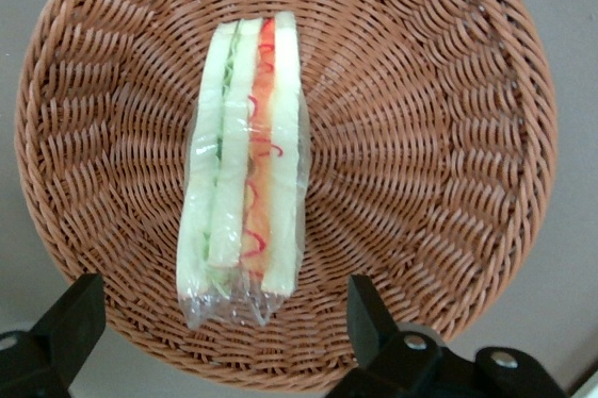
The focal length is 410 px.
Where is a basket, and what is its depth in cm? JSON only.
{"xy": [427, 92], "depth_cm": 24.8}
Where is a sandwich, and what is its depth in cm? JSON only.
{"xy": [242, 171], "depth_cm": 17.6}
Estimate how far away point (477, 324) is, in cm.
29.6
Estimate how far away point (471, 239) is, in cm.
23.7
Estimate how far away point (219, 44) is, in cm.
21.8
